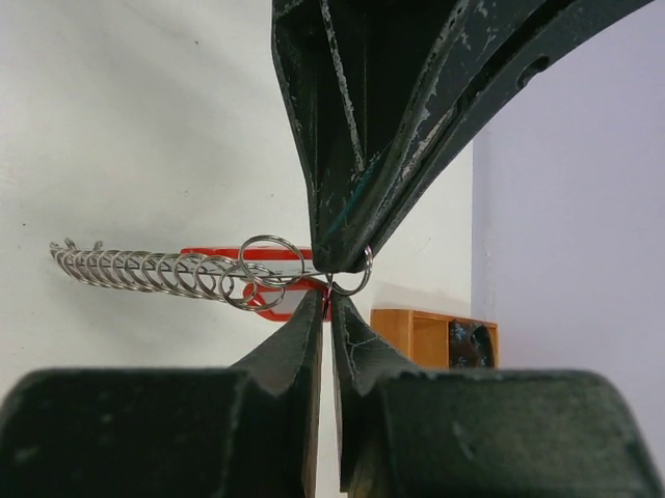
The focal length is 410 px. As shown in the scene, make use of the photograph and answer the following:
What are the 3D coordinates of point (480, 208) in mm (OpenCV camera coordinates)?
(253, -73, 692)

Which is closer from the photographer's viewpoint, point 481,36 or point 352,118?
point 481,36

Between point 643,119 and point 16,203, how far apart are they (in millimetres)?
722

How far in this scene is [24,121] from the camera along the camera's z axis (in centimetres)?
21.4

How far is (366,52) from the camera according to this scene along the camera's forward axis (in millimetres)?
114

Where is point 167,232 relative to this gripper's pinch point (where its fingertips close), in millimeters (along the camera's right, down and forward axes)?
(-108, -29, 120)

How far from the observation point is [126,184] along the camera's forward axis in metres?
0.251

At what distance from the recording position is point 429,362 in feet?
1.547

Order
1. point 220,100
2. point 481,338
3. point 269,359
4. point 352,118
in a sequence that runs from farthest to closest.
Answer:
point 481,338 > point 220,100 > point 352,118 > point 269,359

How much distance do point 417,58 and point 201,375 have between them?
0.095m

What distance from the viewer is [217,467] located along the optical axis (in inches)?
1.14

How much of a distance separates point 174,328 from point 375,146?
209 millimetres

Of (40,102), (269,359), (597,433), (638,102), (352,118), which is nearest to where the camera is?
(597,433)

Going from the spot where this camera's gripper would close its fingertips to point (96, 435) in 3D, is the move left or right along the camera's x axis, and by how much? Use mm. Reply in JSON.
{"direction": "left", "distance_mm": 16}

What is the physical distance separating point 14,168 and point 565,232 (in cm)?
64.2

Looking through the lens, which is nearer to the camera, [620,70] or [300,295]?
[300,295]

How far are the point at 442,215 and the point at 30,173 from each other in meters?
0.497

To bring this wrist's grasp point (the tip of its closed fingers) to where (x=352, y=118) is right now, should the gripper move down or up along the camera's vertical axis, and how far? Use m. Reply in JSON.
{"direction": "up", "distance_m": 0.055}

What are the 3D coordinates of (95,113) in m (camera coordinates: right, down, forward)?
(-0.143, -0.082, 0.241)

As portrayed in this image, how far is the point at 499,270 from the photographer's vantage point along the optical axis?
2.125 ft

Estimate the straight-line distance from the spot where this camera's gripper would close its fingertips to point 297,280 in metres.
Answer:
0.013

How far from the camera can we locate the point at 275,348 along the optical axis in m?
0.089

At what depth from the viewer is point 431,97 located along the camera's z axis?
0.313 ft

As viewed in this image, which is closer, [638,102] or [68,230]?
[68,230]

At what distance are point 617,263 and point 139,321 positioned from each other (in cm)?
58.7

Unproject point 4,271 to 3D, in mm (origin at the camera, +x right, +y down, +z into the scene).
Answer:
(-165, 10, 202)

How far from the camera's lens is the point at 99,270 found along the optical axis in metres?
0.216
